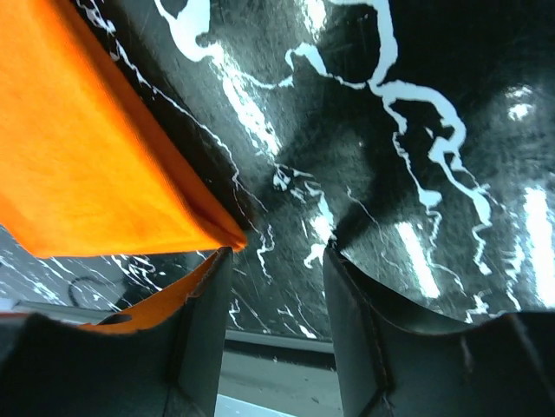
Work out which of the point at x=490, y=144 and the point at x=220, y=347 is closer to the camera.
the point at x=490, y=144

Depth reading at the point at x=443, y=78?
8.6 cm

Depth estimate for the point at x=434, y=192, please.
11.0 cm

What's the z-distance of the point at x=153, y=110 from the camera?
13.3 cm

What's the range from the camera to the point at x=525, y=272?
11.8 cm

How far does the camera sit from the point at x=329, y=294?
13.7 cm

Estimate how far the point at x=220, y=347 lies from the point at x=153, y=110 in the physical scene.
9.4 cm

